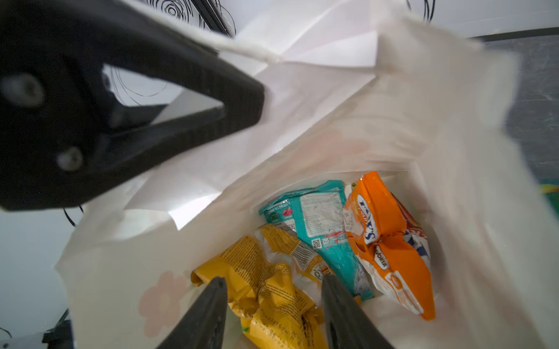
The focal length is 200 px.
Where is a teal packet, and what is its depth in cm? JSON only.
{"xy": [305, 212], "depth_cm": 25.9}
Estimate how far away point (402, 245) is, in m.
0.16
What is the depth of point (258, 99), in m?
0.07
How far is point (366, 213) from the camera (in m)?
0.18
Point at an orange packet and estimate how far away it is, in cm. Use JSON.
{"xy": [377, 224], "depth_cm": 16.6}
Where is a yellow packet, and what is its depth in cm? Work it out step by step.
Position in the image: (272, 270)
Endpoints: (242, 326), (316, 253)
Size in the image = √((316 − 242)² + (326 − 253)²) = 104 px
Real size ≈ 10.9 cm
Depth = focal length × real size / size in the image = 200 × 10.9 / 104 = 21.0 cm
